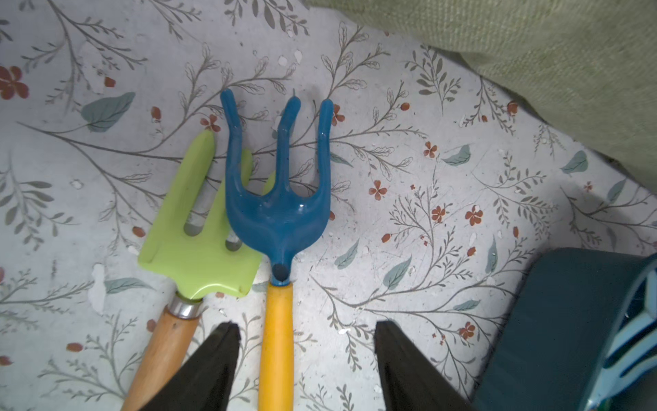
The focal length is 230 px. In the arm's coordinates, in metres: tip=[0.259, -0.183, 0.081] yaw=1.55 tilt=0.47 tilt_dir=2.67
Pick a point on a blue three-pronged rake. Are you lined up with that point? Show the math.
Blue three-pronged rake: pixel (281, 213)
Going straight down, the gripper lands at: (295, 282)
Offset right in the picture ~ -0.008 m
Offset up in the picture ~ 0.042 m
Picture right, in the arm's axes = (cos(yaw), sin(yaw)) = (cos(1.55), sin(1.55)) = (0.021, 1.000)
Picture up, in the arm's axes = (-sin(yaw), cos(yaw)) = (-1.000, 0.021)
Move = offset right * picture right + offset up * picture up = -0.008 * (0.021, 1.000) + 0.042 * (-1.000, 0.021) = (-0.042, -0.007) m
Goal = tip + move = (0.259, -0.183) + (-0.042, -0.007) = (0.217, -0.190) m
Length of the move = sqrt((-0.042)**2 + (-0.007)**2) = 0.043 m
Lined up (within 0.02 m)? 0.043 >= 0.02, so no
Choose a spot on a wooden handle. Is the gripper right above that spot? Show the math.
Wooden handle: pixel (162, 353)
Going straight down, the gripper lands at: (295, 282)
Offset right in the picture ~ -0.077 m
Offset up in the picture ~ -0.032 m
Picture right, in the arm's axes = (cos(yaw), sin(yaw)) = (cos(1.55), sin(1.55)) = (0.021, 1.000)
Picture up, in the arm's axes = (-sin(yaw), cos(yaw)) = (-1.000, 0.021)
Move = offset right * picture right + offset up * picture up = -0.077 * (0.021, 1.000) + (-0.032) * (-1.000, 0.021) = (0.030, -0.078) m
Goal = tip + move = (0.259, -0.183) + (0.030, -0.078) = (0.289, -0.261) m
Length of the move = sqrt(0.030**2 + (-0.078)**2) = 0.084 m
Lined up (within 0.02 m)? 0.084 >= 0.02, so no
